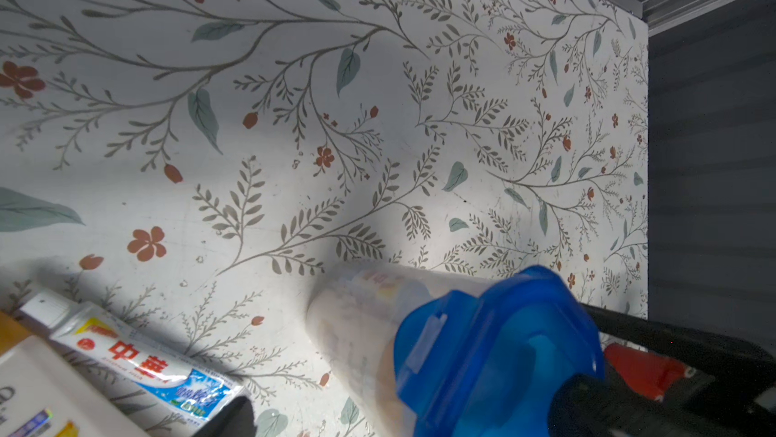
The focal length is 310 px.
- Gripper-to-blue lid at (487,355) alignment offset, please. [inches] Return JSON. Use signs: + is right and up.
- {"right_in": 1.0, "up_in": 0.9}
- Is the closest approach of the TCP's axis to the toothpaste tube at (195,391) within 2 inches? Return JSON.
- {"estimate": false}
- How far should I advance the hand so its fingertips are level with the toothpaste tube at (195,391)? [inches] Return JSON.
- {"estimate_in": 2.0}
